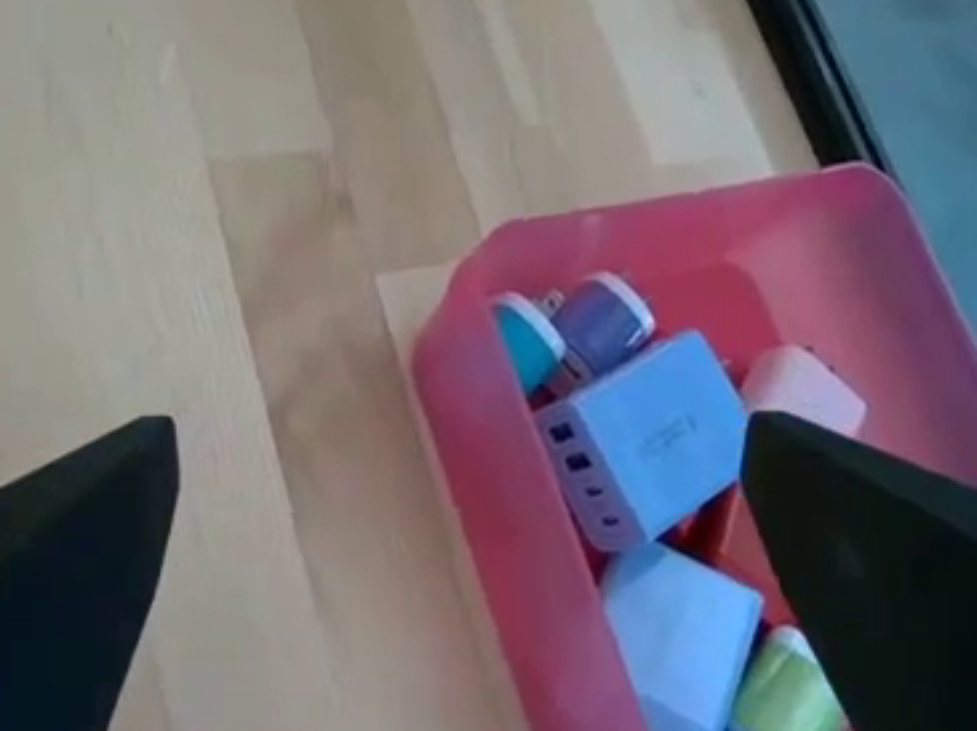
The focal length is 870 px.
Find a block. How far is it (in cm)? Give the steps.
Position in the image: (647, 430)
Opposite edges: (612, 375), (689, 513)
Apparent span = √((689 − 612)² + (513 − 375)²) = 158 px
True span ≈ 4.4 cm
Depth = focal length × true span / apparent span = 870 × 4.4 / 158 = 24.2 cm
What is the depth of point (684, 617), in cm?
24.9
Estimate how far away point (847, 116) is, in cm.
40.2
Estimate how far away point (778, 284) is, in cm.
35.8
